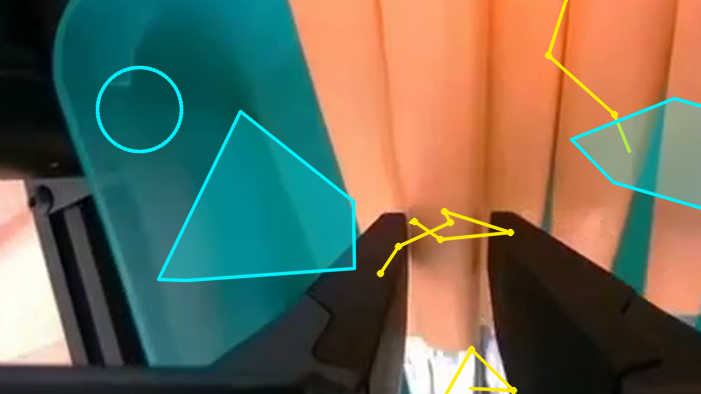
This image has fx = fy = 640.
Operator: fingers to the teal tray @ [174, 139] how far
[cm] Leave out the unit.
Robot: 9.3
